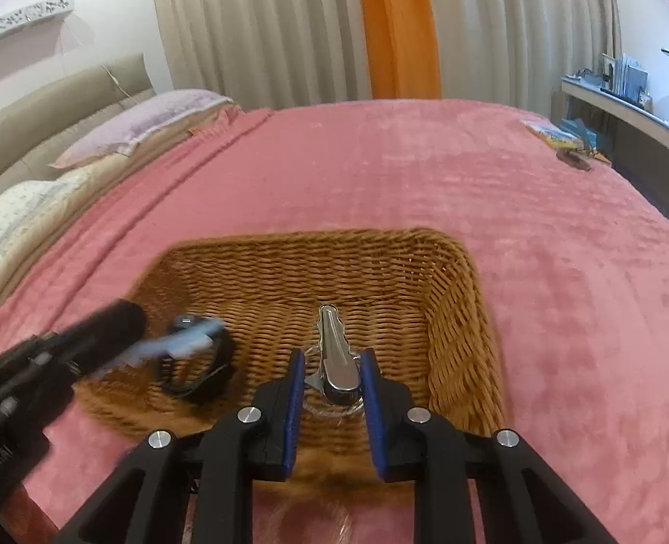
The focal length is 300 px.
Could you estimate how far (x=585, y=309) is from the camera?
8.17 inches

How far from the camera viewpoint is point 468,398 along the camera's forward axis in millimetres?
134

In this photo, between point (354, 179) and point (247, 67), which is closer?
point (354, 179)

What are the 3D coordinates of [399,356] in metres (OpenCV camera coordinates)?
(0.047, 0.060, 0.204)

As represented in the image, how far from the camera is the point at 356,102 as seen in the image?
1096 mm

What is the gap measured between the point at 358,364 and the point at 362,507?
104mm

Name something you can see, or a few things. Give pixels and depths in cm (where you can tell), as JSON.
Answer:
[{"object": "silver metal hair clip", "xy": [335, 355], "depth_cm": 12.1}, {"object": "brown wicker basket", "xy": [460, 307], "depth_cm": 17.6}, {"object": "clear ring", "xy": [335, 411]}, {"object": "beaded bracelet", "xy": [311, 528]}, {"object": "black bracelet", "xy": [201, 379]}]

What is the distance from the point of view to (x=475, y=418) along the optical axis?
0.396ft

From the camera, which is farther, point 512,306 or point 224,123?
point 224,123

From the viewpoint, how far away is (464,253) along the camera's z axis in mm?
199

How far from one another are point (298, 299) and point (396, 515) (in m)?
0.191

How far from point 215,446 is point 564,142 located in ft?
2.984

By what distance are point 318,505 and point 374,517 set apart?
0.115 feet

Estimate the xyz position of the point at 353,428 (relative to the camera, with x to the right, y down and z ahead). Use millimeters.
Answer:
(12, 99, 170)

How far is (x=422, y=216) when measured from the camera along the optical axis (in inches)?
13.92

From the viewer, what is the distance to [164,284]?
25.8 centimetres

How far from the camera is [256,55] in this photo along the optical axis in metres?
1.481

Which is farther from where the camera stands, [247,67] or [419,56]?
[247,67]
